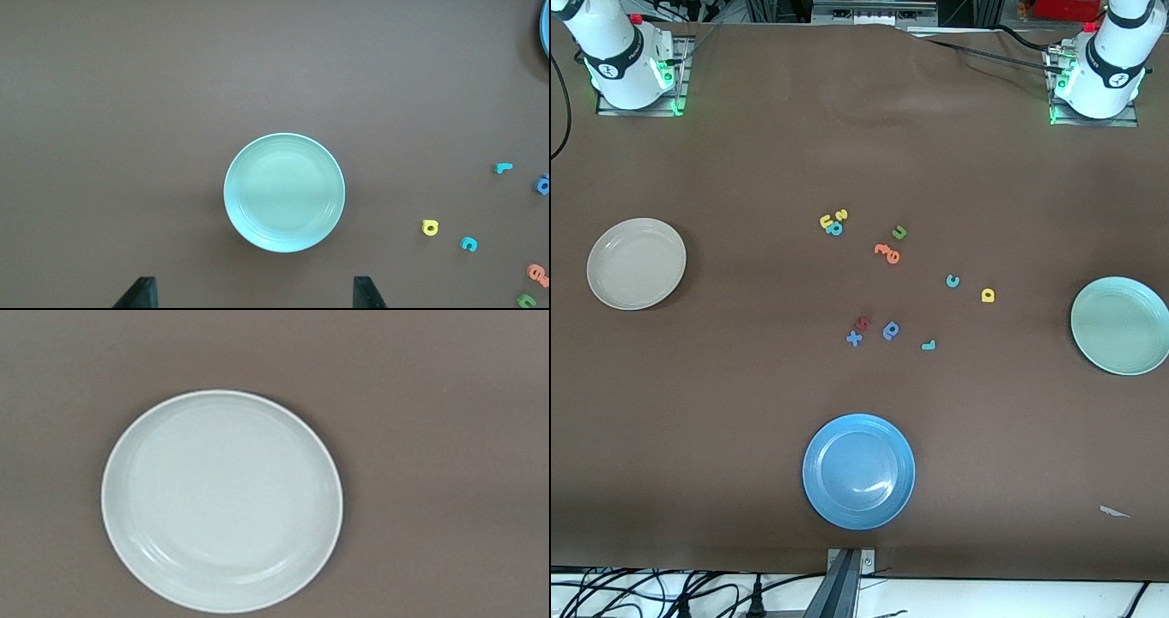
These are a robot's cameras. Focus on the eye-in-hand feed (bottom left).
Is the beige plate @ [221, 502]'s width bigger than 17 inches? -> no
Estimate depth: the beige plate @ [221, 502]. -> 22.5 inches
